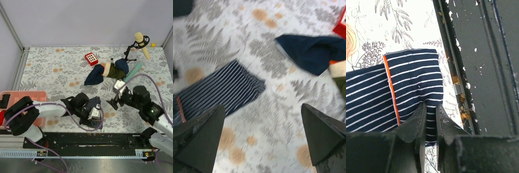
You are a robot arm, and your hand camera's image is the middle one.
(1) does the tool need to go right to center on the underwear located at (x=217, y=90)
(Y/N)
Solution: N
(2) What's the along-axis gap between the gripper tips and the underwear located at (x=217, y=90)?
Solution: 12.6 cm
